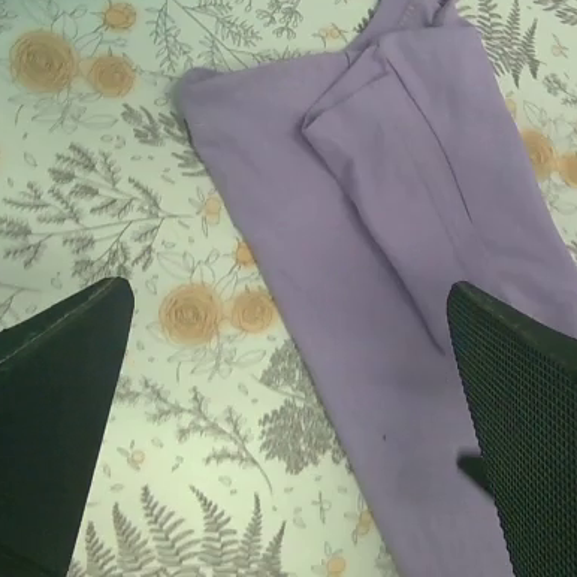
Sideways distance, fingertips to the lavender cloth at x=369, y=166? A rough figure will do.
56 millimeters to the right

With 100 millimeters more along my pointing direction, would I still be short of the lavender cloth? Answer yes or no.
yes

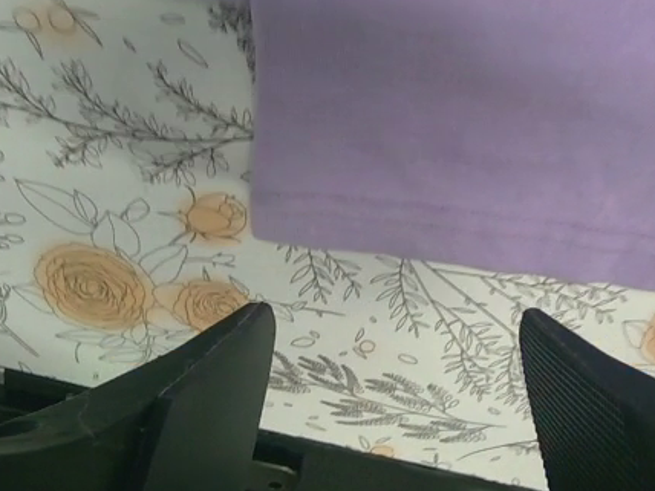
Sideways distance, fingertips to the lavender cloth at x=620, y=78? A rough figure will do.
61 millimeters to the right

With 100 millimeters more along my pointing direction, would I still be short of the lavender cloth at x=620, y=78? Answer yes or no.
no

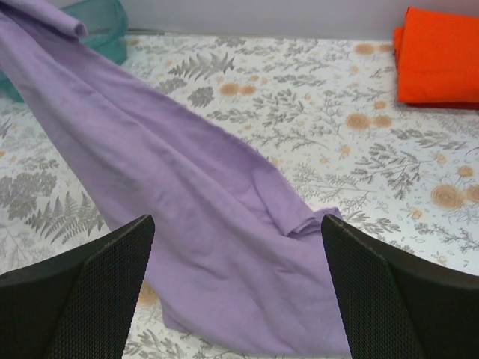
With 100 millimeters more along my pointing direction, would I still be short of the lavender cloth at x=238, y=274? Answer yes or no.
no

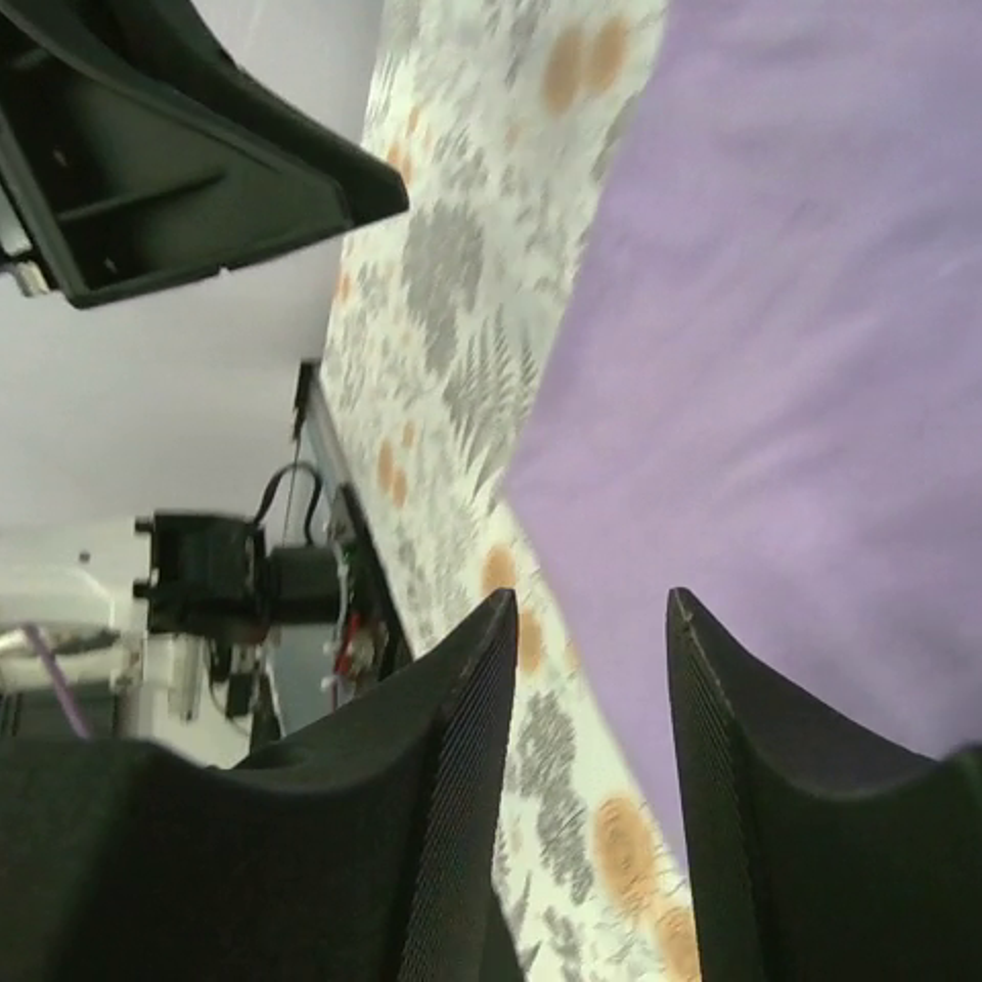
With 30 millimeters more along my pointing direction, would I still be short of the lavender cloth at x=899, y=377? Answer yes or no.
yes

